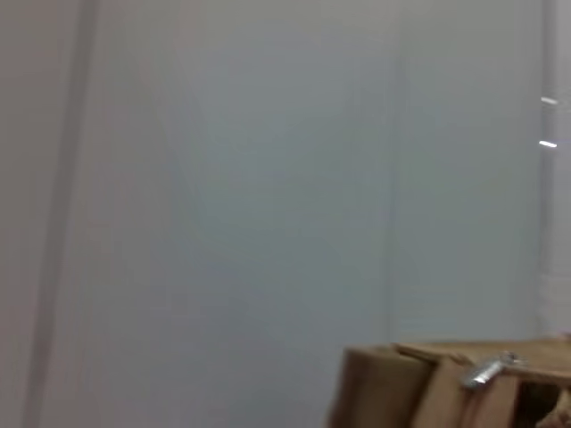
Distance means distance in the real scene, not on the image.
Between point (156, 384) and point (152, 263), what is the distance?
119 mm

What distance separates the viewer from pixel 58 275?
48.6 cm

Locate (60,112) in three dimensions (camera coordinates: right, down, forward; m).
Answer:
(-0.194, -0.092, 0.485)

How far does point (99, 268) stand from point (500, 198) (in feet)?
2.021

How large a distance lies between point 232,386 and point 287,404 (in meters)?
0.079

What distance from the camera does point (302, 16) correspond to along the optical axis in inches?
23.21

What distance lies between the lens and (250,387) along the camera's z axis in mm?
586

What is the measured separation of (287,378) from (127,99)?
34.6cm

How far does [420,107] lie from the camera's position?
72.2cm

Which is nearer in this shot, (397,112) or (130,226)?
(130,226)

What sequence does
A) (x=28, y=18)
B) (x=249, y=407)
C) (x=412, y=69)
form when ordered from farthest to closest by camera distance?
(x=412, y=69) > (x=249, y=407) > (x=28, y=18)

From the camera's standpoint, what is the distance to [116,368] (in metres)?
0.508

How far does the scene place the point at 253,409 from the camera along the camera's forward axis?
0.591 metres

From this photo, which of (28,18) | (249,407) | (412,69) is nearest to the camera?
(28,18)

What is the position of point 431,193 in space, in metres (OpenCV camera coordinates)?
(0.205, -0.032, 0.736)

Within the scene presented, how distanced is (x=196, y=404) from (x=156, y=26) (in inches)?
14.48

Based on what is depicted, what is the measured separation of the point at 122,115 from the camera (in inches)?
19.51

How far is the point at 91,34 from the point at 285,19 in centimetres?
19.9

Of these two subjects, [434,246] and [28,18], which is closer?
[28,18]

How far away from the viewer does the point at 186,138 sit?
517 millimetres

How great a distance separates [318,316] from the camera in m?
0.630

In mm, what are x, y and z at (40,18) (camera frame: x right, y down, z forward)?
(-208, -173, 478)
